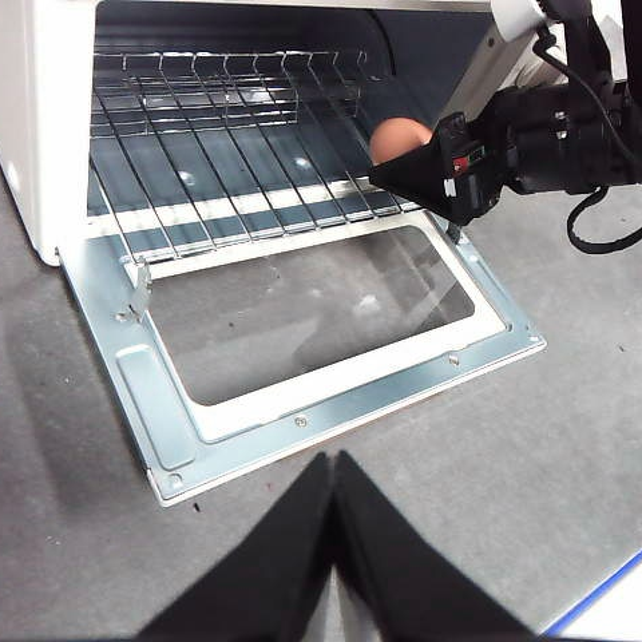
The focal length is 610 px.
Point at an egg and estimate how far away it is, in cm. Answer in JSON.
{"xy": [400, 137], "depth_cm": 43.4}
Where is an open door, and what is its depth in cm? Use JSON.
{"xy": [312, 321], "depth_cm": 43.5}
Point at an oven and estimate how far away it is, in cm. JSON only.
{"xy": [15, 119], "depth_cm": 30.5}
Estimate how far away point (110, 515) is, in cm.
31.8
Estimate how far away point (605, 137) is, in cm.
32.4
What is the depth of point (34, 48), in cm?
24.5
